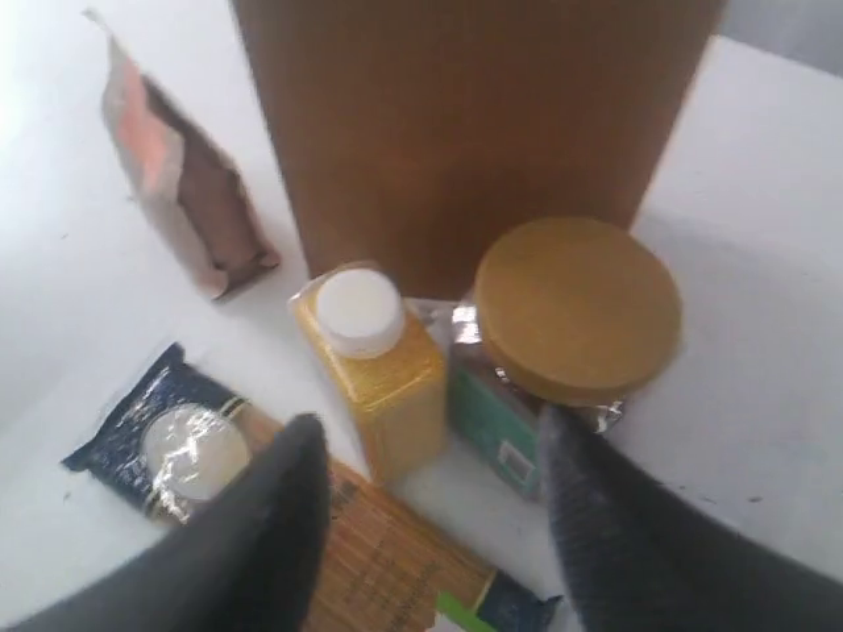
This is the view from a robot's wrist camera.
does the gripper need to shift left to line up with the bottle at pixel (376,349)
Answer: yes
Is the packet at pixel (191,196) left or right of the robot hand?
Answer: left
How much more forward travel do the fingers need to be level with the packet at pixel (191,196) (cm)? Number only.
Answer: 29.4
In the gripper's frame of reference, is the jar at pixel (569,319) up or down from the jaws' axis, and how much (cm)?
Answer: down: 4.2
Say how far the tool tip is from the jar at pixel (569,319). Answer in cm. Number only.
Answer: 18.5
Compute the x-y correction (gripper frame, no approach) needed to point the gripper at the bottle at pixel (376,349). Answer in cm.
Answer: left: 2.0, then down: 5.9
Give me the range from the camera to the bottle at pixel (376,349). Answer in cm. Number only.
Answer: 30.1
